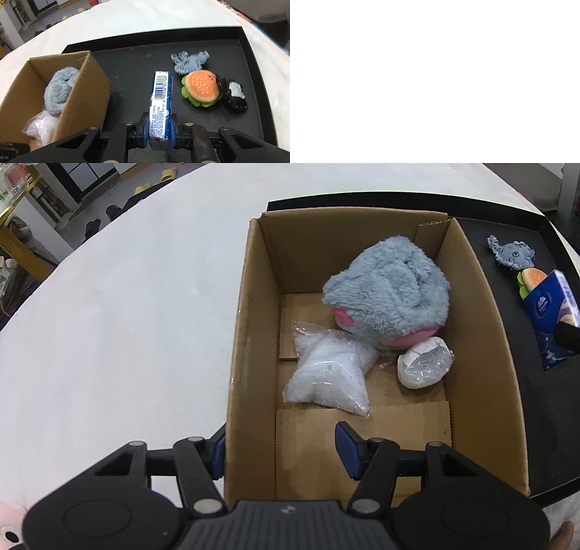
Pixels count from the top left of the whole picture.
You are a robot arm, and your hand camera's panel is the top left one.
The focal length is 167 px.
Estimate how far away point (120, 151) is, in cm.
6.5
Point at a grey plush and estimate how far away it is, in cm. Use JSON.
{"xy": [189, 62], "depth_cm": 26.4}
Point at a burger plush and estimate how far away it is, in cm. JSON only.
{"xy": [201, 91], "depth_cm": 22.2}
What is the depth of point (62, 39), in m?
0.489
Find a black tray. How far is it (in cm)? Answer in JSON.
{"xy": [257, 73], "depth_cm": 22.5}
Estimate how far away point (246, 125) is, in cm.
20.2
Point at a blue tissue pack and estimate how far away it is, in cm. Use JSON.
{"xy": [161, 101], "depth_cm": 13.2}
